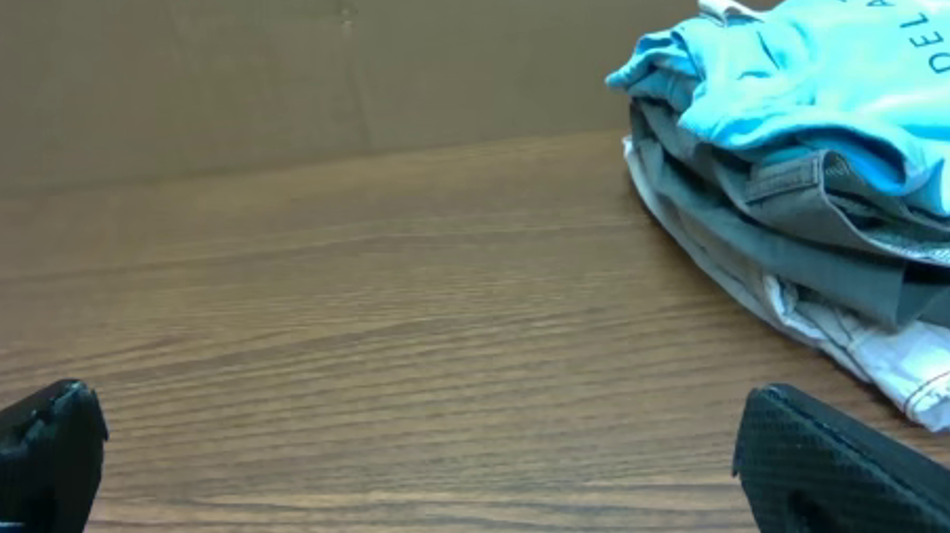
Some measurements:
gripper lateral delta to the light blue T-shirt seen at (885,72): Right 9.6 in.
viewer distance to the light blue T-shirt seen at (885,72): 14.1 in.
